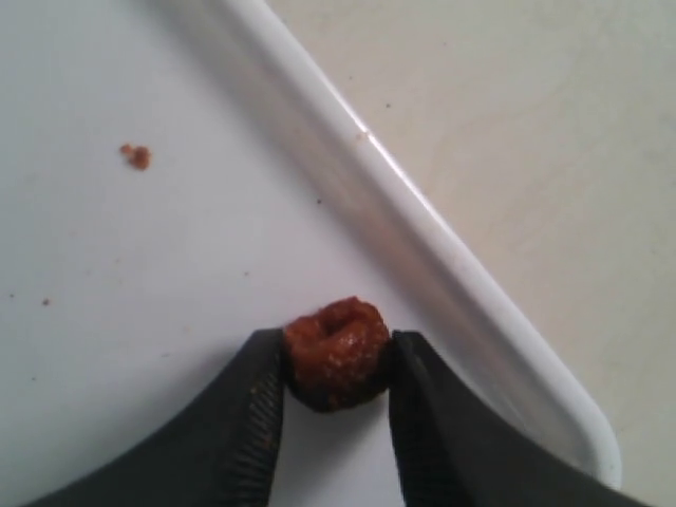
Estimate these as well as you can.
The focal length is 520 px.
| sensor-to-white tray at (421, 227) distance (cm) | 12 |
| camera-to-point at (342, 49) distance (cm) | 12 |
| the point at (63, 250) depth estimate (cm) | 13 |
